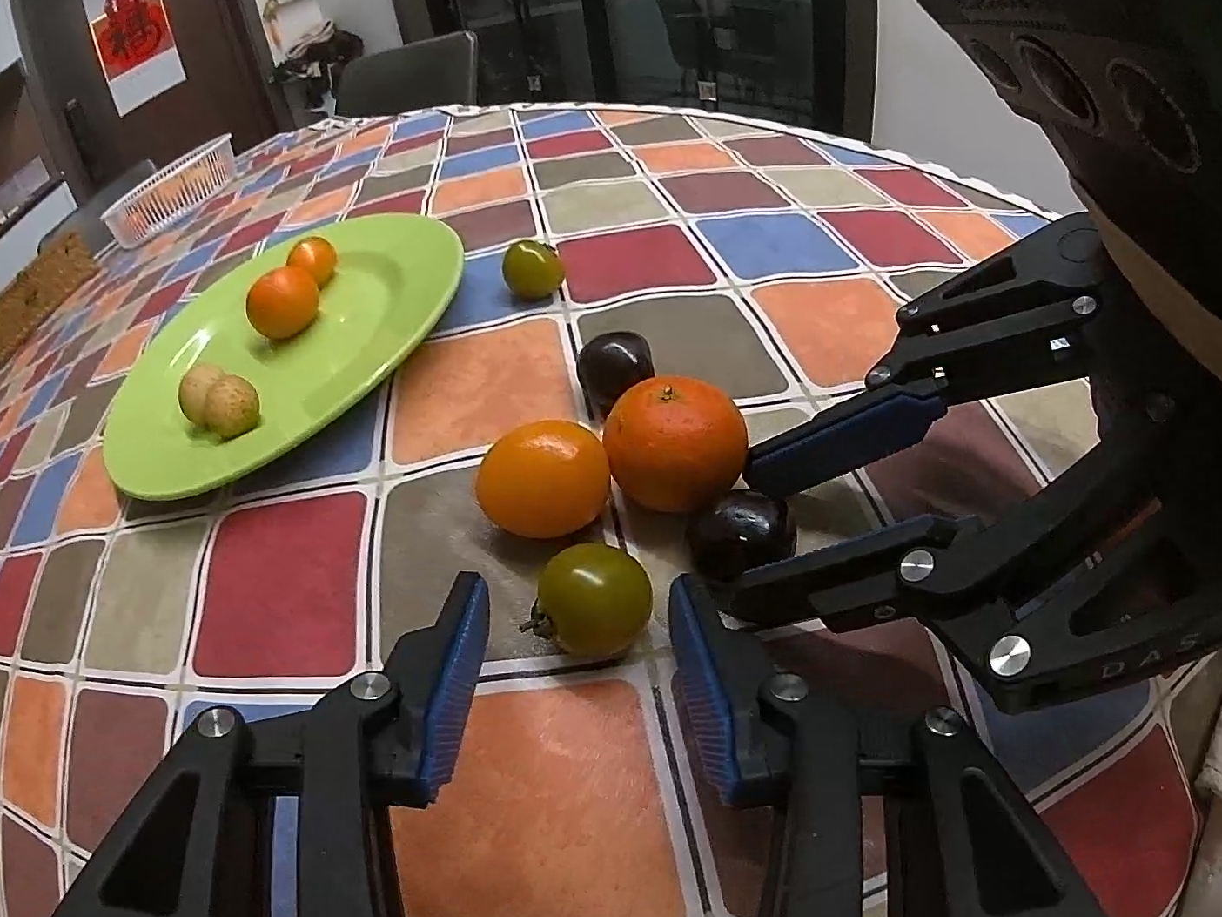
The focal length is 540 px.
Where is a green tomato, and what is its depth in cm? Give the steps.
Pixel: (595, 598)
Endpoints: (542, 568), (642, 632)
Apparent size = sqrt((642 - 542)^2 + (632 - 568)^2) = 119 px
True size ≈ 2.7 cm
Distance = focal length * true size / apparent size = 540 * 2.7 / 119 = 12.3 cm
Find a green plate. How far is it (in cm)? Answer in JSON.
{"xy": [409, 293], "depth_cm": 23.5}
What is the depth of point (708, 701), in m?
0.078
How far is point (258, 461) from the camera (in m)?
0.164
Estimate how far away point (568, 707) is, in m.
0.120
